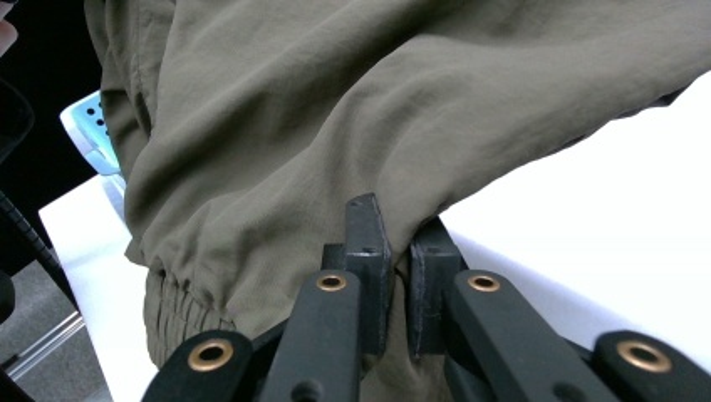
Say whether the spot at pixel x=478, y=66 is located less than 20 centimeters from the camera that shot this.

yes

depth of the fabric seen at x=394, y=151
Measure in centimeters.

9.5

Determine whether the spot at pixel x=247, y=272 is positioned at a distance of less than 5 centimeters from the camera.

no

